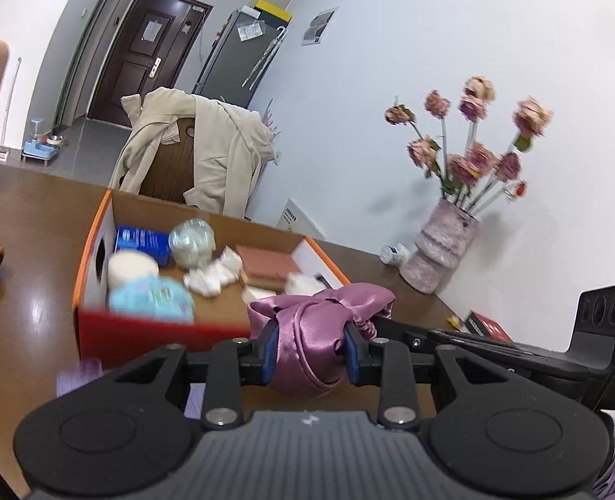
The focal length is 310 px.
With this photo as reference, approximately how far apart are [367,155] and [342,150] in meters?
0.19

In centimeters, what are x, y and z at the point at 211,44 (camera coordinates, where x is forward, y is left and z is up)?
(344.7, 138.3, 291.9)

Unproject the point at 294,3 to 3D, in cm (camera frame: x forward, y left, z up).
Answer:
(251.4, 15.9, 268.1)

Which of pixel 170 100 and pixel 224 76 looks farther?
pixel 224 76

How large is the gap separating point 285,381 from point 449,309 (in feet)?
2.41

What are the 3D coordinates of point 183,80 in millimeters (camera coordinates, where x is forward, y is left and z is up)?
(3614, 1783, 2430)

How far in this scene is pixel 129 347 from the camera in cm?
20.0

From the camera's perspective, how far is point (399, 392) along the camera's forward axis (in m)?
0.07

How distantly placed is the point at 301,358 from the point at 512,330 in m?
0.70

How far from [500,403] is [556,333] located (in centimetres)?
70.7

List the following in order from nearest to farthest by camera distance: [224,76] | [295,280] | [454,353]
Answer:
[454,353]
[295,280]
[224,76]

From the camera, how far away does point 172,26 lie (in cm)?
310.9

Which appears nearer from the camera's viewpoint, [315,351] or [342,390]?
[315,351]

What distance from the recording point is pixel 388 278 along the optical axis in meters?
0.74

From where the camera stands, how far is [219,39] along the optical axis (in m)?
2.25

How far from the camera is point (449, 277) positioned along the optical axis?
2.584 feet

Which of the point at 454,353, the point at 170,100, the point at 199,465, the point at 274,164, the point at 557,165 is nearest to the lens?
the point at 199,465

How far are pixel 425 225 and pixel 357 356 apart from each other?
71.4 cm

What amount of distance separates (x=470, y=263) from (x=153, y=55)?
457.0 cm

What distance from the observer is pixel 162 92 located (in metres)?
0.85

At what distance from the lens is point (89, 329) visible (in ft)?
0.58

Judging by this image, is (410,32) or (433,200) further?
(410,32)

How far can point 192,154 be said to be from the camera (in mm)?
975
